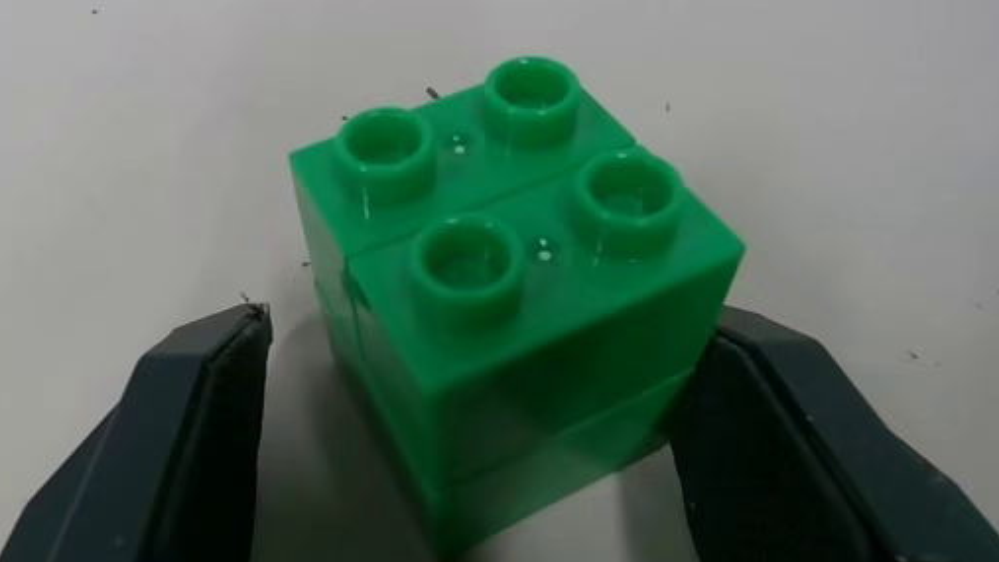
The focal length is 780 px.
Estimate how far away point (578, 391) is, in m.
0.076
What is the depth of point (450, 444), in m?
0.072
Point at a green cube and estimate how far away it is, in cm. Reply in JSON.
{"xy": [523, 277], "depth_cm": 6.9}
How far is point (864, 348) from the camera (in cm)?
10.0
